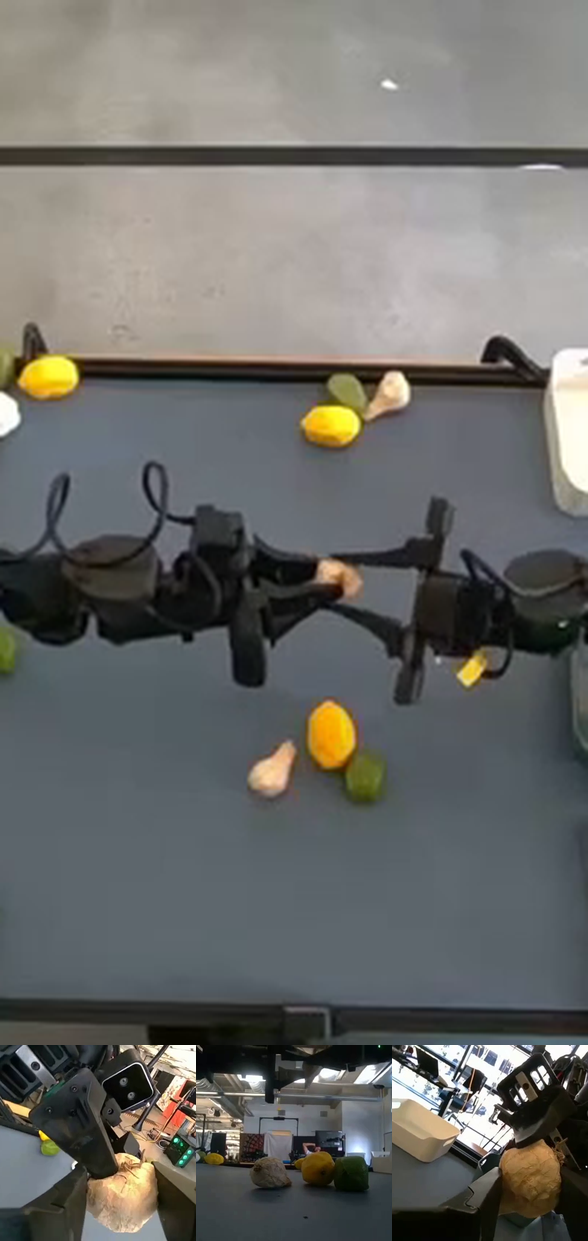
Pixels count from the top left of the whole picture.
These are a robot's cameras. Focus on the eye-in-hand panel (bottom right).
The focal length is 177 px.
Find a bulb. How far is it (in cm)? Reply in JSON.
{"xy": [530, 1178], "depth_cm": 8.9}
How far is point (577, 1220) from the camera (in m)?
0.071
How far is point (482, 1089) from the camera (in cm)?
297.5
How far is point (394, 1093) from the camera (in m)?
2.931
